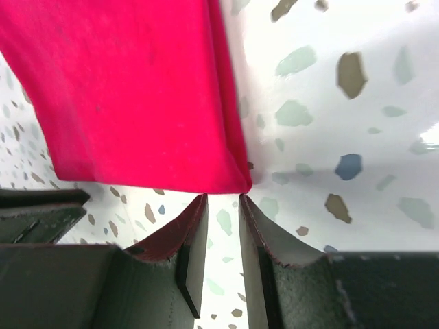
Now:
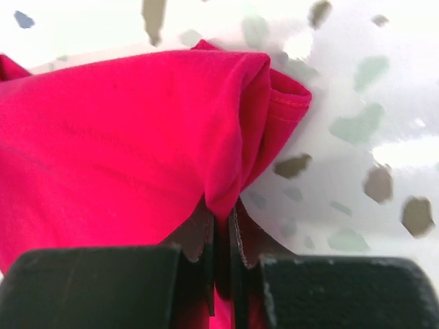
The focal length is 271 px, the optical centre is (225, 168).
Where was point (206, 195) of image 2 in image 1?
moved
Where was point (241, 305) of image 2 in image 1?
on the gripper
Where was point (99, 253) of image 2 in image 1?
on the gripper
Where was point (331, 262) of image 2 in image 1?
on the gripper
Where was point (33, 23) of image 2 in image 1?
out of view
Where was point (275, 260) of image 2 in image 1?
on the gripper
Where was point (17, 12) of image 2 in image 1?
out of view
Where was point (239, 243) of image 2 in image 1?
on the gripper
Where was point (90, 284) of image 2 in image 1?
on the gripper
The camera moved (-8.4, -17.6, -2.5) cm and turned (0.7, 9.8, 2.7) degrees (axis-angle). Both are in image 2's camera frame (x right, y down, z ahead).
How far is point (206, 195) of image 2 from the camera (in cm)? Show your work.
Same point in image 1: it moved, so can't triangulate
Depth by eye ≈ 12.0 cm
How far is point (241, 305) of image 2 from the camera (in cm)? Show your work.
Same point in image 1: it moves with the camera, so can't triangulate
Depth by eye ≈ 6.1 cm
